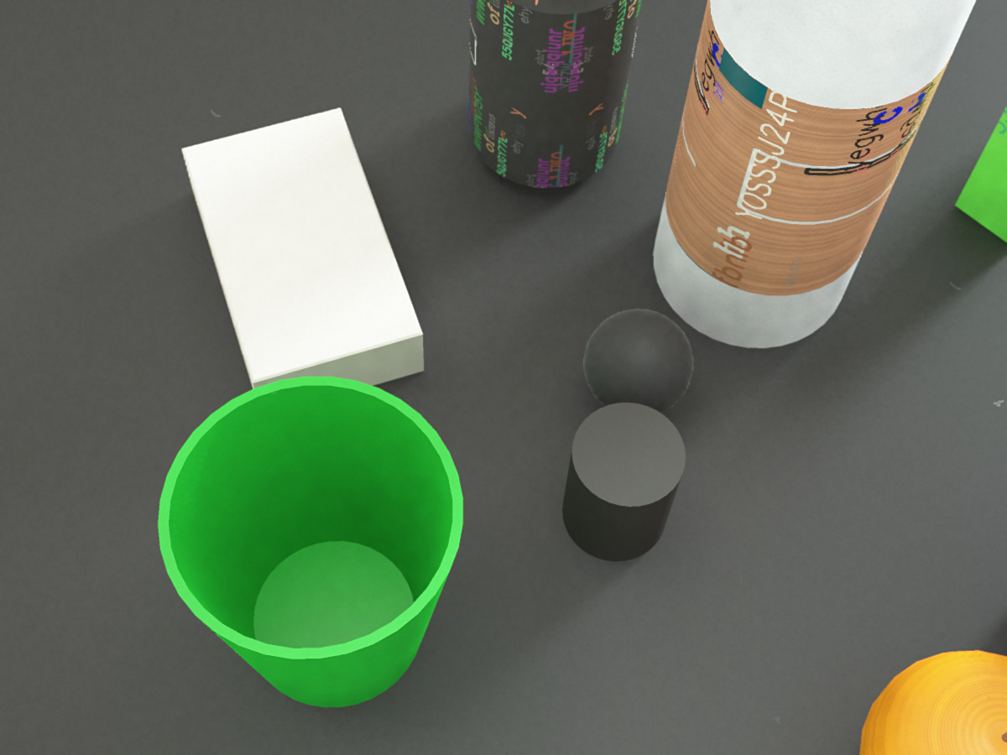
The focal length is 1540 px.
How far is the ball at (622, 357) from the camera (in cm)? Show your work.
Physical span ≈ 3.9 cm
Endpoints: (585, 353), (692, 365)
Apparent span = √((692 - 585)² + (365 - 353)²) = 108 px
Distance from the camera = focal length × physical span / apparent span = 1540 × 3.9 / 108 = 55.6 cm
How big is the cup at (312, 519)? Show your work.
Physical span ≈ 8.9 cm
Endpoints: (204, 421), (427, 623)
Apparent span = √((427 - 204)² + (623 - 421)²) = 301 px
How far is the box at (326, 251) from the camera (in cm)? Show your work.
Physical span ≈ 6.2 cm
Endpoints: (222, 284), (385, 234)
Apparent span = √((385 - 222)² + (284 - 234)²) = 170 px
Distance from the camera = focal length × physical span / apparent span = 1540 × 6.2 / 170 = 56.2 cm
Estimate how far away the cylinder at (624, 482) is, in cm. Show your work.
Physical span ≈ 3.6 cm
Endpoints: (569, 468), (674, 495)
Apparent span = √((674 - 569)² + (495 - 468)²) = 108 px
Distance from the camera = focal length × physical span / apparent span = 1540 × 3.6 / 108 = 51.3 cm
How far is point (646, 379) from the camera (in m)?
0.542
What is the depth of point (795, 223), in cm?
51.0
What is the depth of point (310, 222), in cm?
57.3
